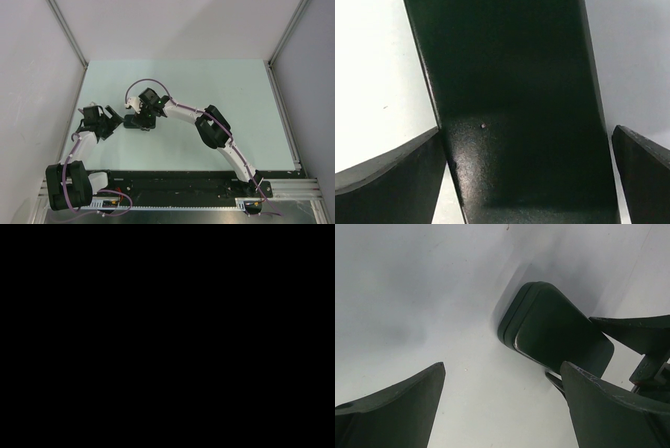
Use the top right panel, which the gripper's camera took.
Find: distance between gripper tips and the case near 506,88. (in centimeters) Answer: Around 3.7 centimeters, I'd say.
